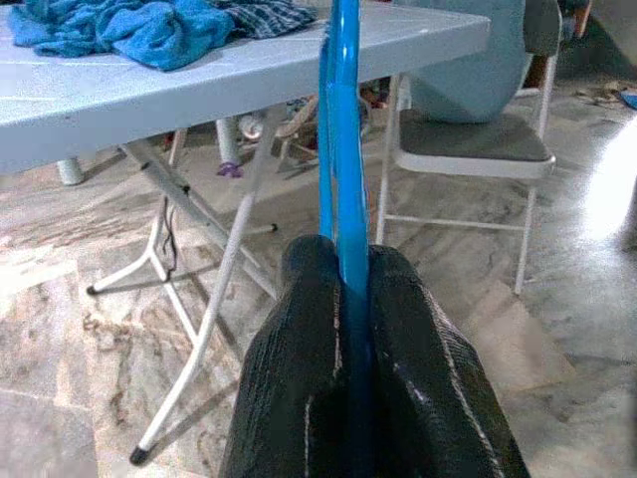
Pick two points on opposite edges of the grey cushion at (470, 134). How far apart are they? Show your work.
Real size ~ 35.3 cm
Edge pixels: (400, 131), (538, 138)
Apparent size = sqrt((538 - 400)**2 + (138 - 131)**2) = 138 px
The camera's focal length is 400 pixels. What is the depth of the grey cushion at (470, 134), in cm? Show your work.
Distance from the camera = focal length * real size / apparent size = 400 * 35.3 / 138 = 102.3 cm
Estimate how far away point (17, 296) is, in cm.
114.0
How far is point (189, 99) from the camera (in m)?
0.377
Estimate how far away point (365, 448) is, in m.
0.067
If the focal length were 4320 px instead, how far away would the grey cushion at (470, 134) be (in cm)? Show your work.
Distance from the camera = focal length * real size / apparent size = 4320 * 35.3 / 138 = 1105.0 cm
